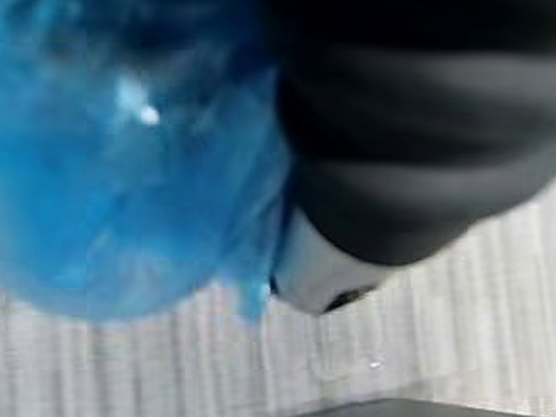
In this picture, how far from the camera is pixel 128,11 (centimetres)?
Around 6.5 centimetres.
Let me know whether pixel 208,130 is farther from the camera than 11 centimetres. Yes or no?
no
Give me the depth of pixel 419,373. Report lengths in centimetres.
Pixel 419,373 sits about 88.0 centimetres away.
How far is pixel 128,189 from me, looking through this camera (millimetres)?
Roughly 77 millimetres from the viewpoint.
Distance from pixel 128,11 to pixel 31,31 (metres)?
0.016 metres
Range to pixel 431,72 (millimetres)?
About 51 millimetres from the camera.
